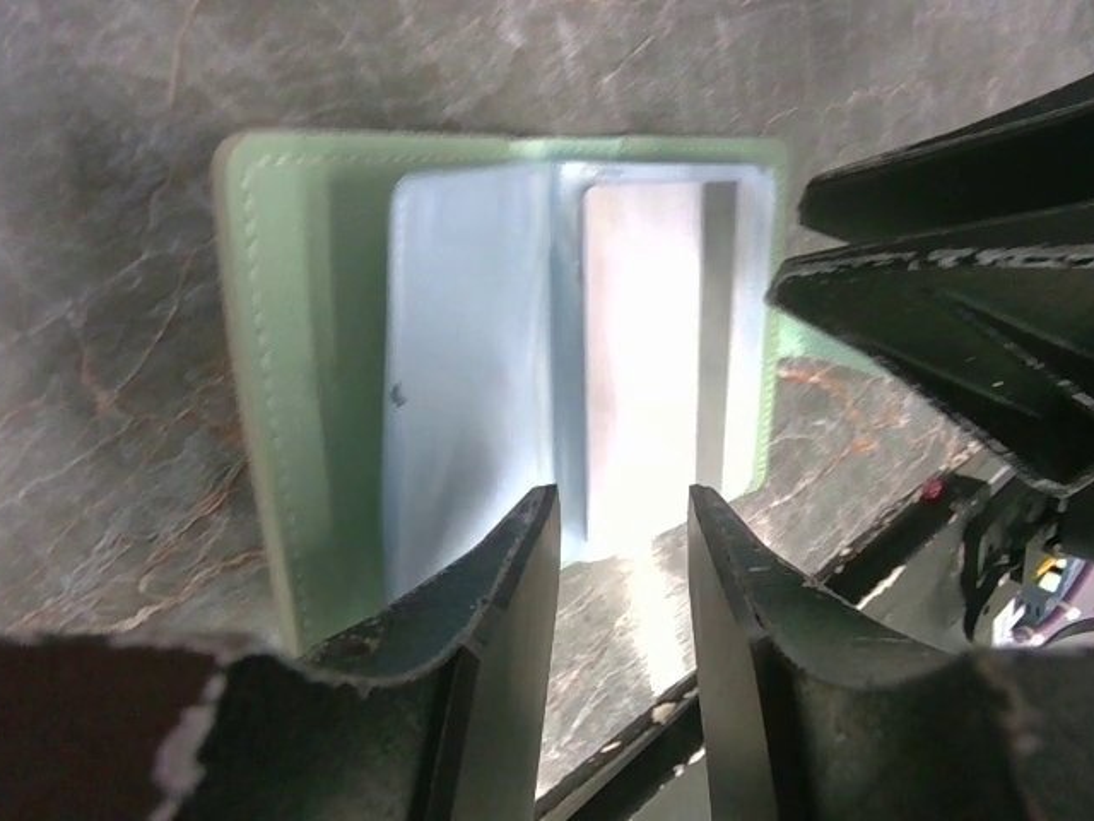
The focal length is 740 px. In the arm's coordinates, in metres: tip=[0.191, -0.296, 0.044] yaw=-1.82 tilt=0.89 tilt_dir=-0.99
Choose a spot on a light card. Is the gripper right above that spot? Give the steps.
Light card: pixel (641, 344)
Spot straight below the gripper: (511, 453)
Error right in the image ≈ 0.029 m
Error up in the image ≈ 0.026 m
Image right, in the arm's axes = (cos(yaw), sin(yaw)) = (cos(-1.82), sin(-1.82)) = (-0.247, -0.969)
Image up, in the arm's axes = (-sin(yaw), cos(yaw)) = (0.969, -0.247)
Move = error right × image right + error up × image up = 0.029 × (-0.247, -0.969) + 0.026 × (0.969, -0.247) = (0.018, -0.035) m
Target = tip + move = (0.191, -0.296) + (0.018, -0.035) = (0.209, -0.331) m
Distance to move = √(0.018² + (-0.035)²) = 0.039 m
Lined up (within 0.02 m)? 0.039 ≥ 0.02, so no
